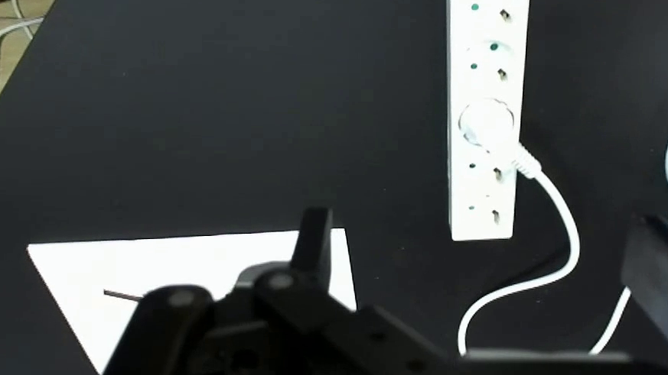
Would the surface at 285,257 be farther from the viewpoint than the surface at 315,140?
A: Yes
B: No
A
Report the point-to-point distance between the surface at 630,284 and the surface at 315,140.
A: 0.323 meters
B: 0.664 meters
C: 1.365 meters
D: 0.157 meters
A
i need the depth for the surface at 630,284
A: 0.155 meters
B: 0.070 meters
A
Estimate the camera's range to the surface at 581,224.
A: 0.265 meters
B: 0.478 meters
B
